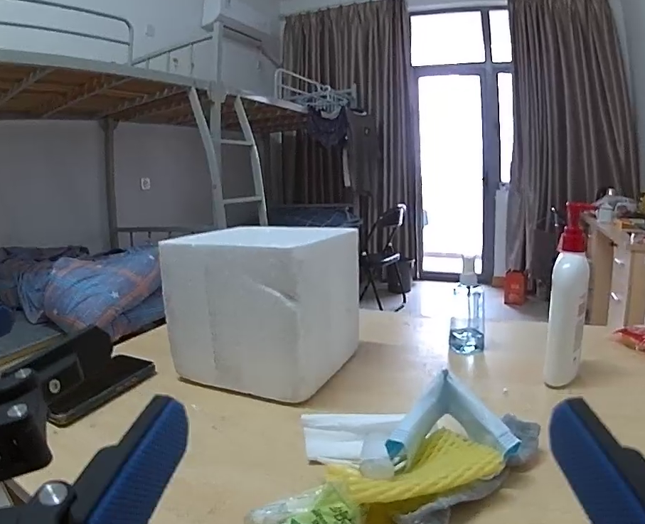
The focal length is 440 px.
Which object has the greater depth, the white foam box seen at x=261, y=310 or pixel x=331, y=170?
pixel x=331, y=170
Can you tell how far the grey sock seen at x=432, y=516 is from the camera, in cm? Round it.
23 cm
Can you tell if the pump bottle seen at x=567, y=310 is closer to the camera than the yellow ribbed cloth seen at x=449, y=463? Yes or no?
no
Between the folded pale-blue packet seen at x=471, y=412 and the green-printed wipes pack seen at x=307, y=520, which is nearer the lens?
the green-printed wipes pack
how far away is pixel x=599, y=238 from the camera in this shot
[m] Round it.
2.16 m
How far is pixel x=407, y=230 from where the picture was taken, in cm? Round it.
391 cm
